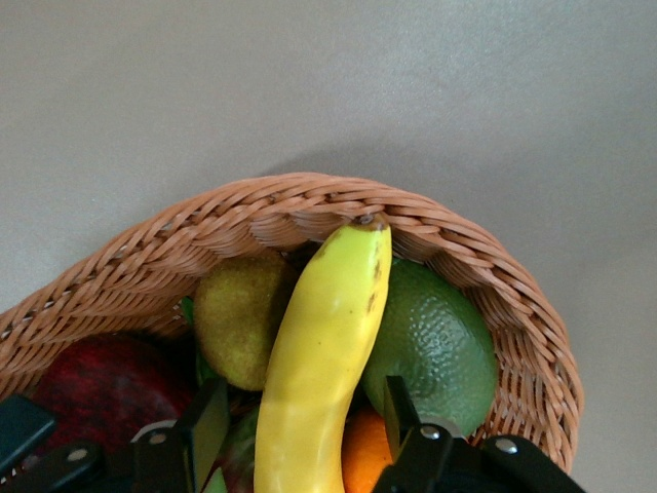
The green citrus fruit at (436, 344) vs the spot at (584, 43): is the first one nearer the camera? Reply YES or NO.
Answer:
YES
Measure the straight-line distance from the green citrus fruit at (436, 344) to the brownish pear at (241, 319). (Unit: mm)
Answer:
They're about 84 mm apart.
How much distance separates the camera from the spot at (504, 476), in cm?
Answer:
I'd estimate 9.4 cm.
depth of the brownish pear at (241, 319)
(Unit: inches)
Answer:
It's roughly 6.8 in from the lens.
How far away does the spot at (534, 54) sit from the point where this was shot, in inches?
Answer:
Somewhere near 8.1 in.
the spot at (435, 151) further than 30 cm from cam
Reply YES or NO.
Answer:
NO
